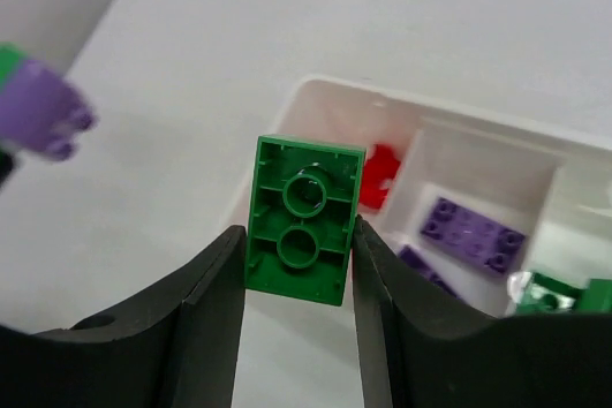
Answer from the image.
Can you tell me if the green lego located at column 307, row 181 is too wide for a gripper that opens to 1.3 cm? Yes
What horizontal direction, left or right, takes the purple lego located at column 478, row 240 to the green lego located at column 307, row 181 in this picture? Left
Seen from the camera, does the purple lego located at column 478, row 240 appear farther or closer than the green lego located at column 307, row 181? Farther
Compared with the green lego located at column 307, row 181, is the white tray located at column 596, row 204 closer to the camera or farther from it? Farther
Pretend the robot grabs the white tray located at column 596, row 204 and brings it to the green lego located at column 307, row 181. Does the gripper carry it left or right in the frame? Left
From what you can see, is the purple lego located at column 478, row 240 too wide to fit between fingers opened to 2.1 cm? Yes
